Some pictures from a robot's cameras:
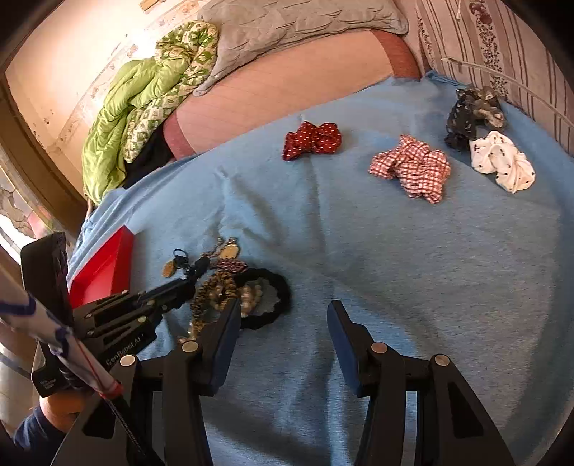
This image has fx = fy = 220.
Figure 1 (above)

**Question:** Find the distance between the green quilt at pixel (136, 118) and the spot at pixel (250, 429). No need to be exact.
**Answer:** 88 cm.

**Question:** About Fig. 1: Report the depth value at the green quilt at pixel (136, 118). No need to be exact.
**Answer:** 55 cm.

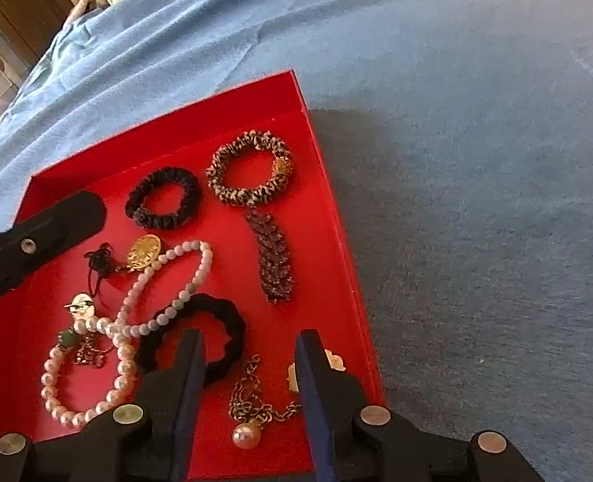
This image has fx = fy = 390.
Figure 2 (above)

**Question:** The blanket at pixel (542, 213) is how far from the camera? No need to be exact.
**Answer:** 18 cm.

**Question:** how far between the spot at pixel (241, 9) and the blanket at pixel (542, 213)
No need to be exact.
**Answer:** 40 cm.

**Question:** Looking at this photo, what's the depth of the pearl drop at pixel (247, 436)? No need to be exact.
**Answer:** 15 cm.

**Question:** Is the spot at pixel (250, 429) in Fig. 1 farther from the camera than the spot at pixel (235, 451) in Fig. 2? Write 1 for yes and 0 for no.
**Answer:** 0

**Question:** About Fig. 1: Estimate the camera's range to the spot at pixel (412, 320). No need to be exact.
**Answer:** 12 cm.

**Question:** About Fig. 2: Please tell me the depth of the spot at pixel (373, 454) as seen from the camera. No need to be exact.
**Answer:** 7 cm.

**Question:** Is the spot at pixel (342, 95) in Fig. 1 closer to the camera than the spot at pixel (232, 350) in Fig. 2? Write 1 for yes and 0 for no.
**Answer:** 0

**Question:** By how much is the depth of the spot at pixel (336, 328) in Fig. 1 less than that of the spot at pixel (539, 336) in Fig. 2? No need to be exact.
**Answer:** 5 cm.

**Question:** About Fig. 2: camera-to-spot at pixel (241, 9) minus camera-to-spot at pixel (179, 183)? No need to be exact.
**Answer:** 15 cm.

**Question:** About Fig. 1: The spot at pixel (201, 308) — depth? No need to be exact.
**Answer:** 19 cm.

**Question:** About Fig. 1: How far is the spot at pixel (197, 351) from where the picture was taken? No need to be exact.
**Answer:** 7 cm.

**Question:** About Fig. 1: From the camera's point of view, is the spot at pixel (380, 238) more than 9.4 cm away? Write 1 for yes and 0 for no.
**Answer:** 1

